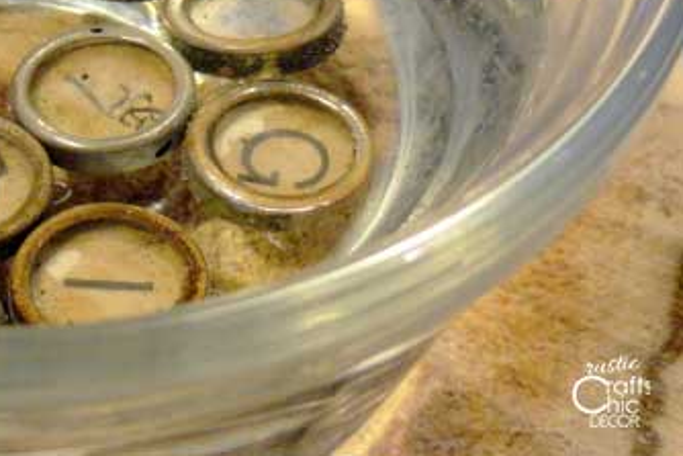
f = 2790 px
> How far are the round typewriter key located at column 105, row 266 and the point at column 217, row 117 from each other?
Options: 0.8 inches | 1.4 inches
0.8 inches
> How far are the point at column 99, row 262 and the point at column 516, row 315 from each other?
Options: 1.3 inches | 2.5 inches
1.3 inches
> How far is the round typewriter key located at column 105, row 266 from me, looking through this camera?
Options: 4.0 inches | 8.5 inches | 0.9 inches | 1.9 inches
8.5 inches
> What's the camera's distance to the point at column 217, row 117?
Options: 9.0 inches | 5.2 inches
9.0 inches
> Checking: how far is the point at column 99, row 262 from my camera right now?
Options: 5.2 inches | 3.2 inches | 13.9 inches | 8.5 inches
8.5 inches
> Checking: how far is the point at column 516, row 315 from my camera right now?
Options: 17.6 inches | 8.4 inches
8.4 inches
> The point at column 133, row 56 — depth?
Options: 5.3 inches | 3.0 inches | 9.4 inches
9.4 inches
